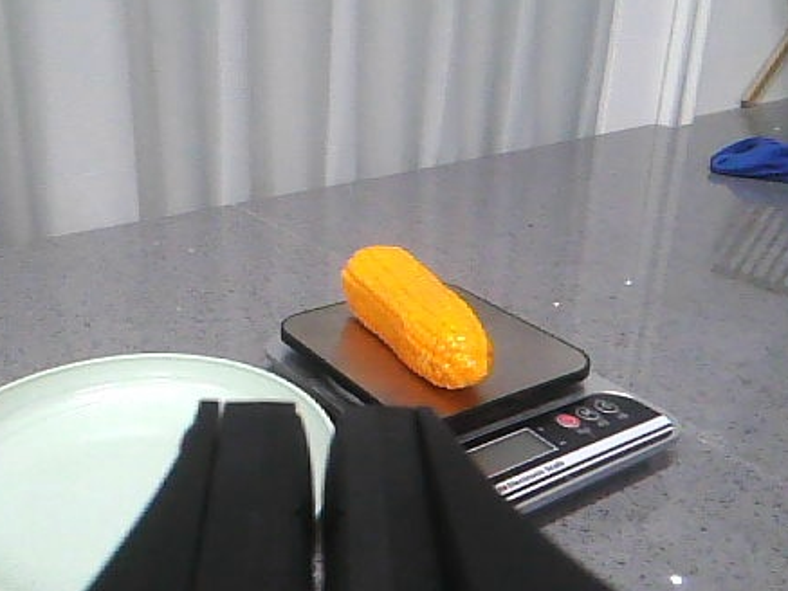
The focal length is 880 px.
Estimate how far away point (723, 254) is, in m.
0.747
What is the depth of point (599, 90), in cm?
115.9
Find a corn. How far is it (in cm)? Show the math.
Pixel: (399, 298)
Edge pixels: (389, 346), (447, 286)
Span in the image = sqrt((447 - 389)**2 + (346 - 286)**2) = 83 px
True span ~ 4.6 cm
Distance from the camera = focal length * true span / span in the image = 880 * 4.6 / 83 = 48.8 cm
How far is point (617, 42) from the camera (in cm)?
114.7
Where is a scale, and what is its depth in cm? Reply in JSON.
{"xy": [547, 427], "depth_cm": 45.1}
